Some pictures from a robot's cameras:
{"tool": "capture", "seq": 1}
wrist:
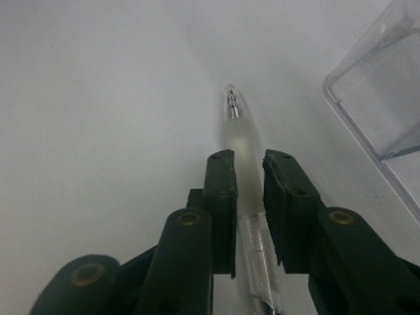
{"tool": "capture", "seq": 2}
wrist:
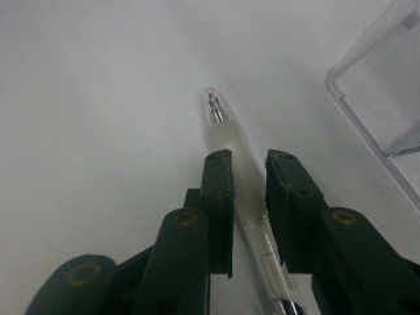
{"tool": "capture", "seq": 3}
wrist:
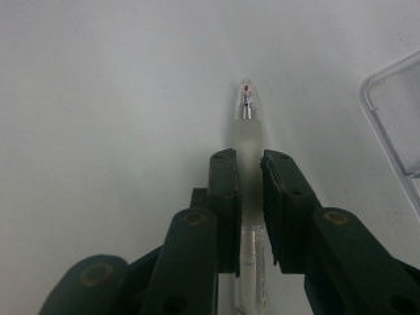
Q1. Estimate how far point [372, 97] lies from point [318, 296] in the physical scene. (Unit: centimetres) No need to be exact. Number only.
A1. 9

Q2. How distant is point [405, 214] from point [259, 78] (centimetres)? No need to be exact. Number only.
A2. 8

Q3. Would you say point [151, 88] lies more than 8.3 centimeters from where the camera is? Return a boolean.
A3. true

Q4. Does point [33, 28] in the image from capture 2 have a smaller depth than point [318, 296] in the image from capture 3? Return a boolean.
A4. false

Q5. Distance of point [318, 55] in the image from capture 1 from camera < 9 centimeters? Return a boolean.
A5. false

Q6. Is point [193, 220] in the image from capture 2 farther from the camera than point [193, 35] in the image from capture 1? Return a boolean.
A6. false

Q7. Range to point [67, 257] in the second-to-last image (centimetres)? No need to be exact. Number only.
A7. 11

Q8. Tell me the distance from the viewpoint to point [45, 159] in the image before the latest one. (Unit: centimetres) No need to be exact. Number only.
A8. 12

